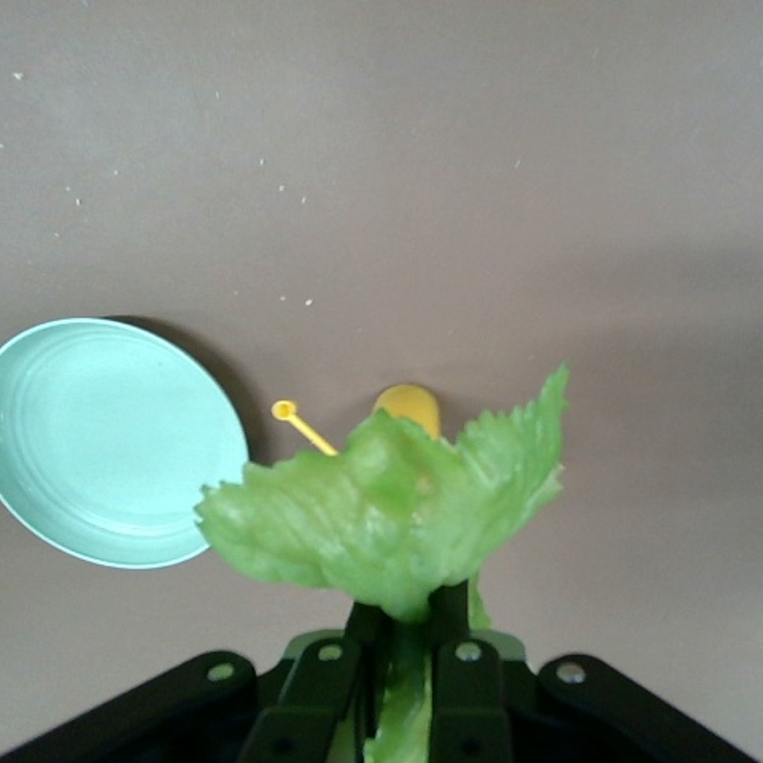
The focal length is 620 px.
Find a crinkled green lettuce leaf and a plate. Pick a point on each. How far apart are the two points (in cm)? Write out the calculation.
Crinkled green lettuce leaf: at (388, 520), depth ≈ 14.5 cm
Plate: at (102, 428), depth ≈ 45.9 cm
Gap across the image ≈ 25.1 cm
Depth gap = 45.9 - 14.5 = 31.4 cm
Total distance = sqrt(gap across the image^2 + depth gap^2) = sqrt(25.1^2 + 31.4^2) = 40.2 cm
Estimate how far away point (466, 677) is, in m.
0.109
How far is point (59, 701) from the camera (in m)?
0.554
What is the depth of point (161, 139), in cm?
39.6
